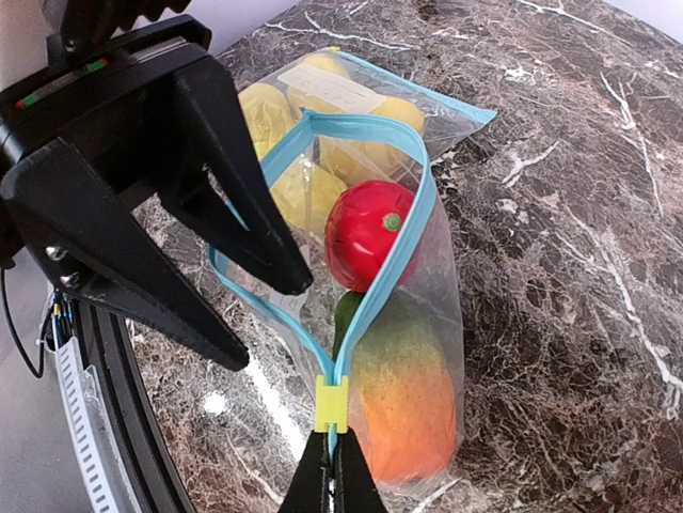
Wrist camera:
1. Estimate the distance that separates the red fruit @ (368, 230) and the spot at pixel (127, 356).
0.287 meters.
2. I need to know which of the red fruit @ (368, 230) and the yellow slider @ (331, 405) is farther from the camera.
The red fruit.
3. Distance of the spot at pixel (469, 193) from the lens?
0.264 meters.
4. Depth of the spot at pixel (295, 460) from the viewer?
0.221 meters.
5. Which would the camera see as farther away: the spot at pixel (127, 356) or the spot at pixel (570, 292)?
The spot at pixel (127, 356).
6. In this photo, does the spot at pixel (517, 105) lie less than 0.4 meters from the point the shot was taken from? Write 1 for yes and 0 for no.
1
